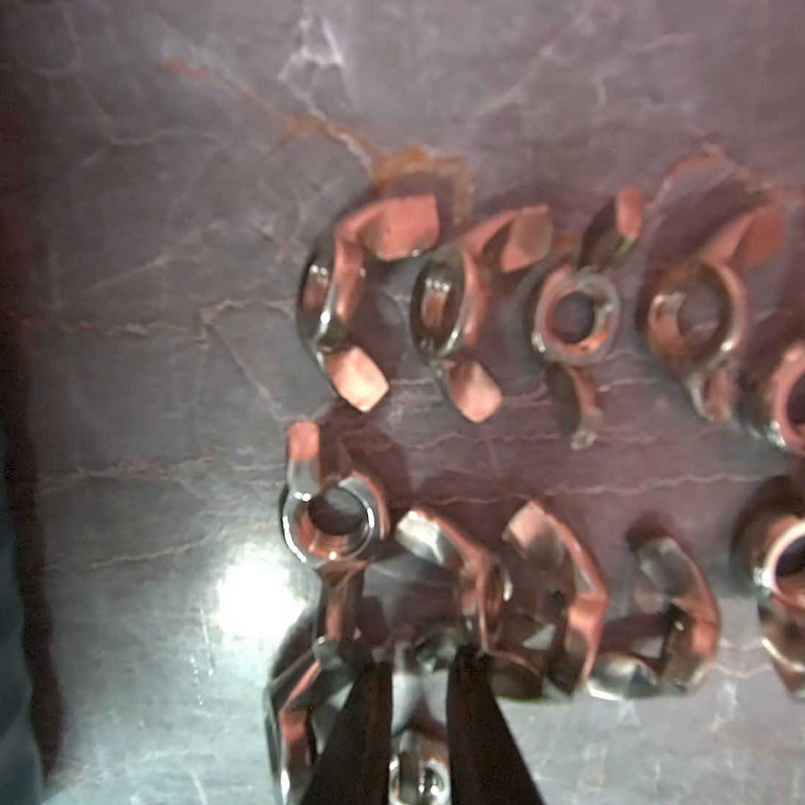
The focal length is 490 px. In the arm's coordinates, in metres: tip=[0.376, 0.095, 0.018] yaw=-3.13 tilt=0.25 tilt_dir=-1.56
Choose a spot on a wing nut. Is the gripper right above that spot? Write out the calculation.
Wing nut: at (418, 787)
Going straight down, the gripper lands at: (416, 670)
Gap right in the image ~ 0.001 m
Gap up in the image ~ -0.025 m
Image right, in the arm's axes = (cos(yaw), sin(yaw)) = (cos(-3.13), sin(-3.13)) = (-1.000, -0.012)
Image up, in the arm's axes = (-sin(yaw), cos(yaw)) = (0.012, -1.000)
Move = gap right * image right + gap up * image up = 0.001 * (-1.000, -0.012) + (-0.025) * (0.012, -1.000) = (-0.001, 0.025) m
Goal = tip + move = (0.376, 0.095) + (-0.001, 0.025) = (0.375, 0.120) m
Distance to move = sqrt((-0.001)**2 + 0.025**2) = 0.025 m
Lined up (within 0.02 m)? 0.025 >= 0.02, so no
